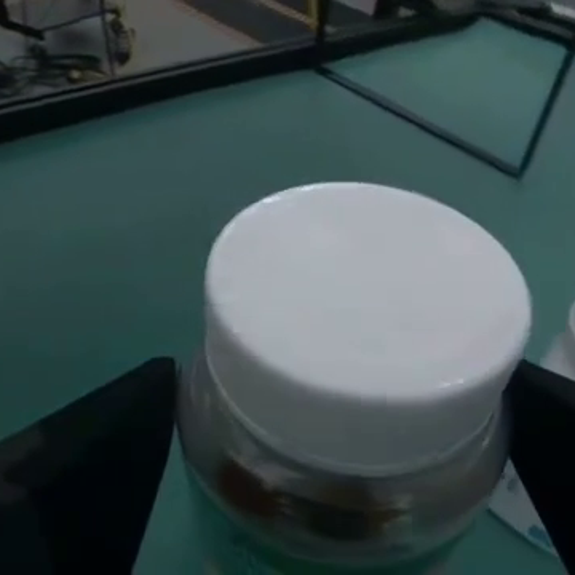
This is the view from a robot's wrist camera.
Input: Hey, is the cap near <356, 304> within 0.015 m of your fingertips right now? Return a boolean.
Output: False
